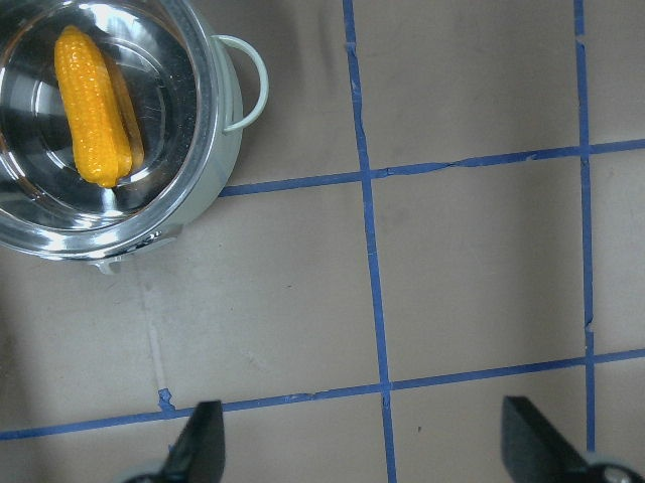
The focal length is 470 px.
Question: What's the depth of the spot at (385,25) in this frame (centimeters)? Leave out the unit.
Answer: 47.3

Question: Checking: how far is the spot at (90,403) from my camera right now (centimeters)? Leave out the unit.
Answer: 51.5

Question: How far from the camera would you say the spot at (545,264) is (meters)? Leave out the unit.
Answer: 0.518

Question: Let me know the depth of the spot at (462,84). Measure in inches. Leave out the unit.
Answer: 19.1

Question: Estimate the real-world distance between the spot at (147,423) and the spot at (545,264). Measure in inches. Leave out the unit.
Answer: 18.9

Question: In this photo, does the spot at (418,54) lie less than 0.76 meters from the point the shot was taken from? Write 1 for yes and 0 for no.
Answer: 1

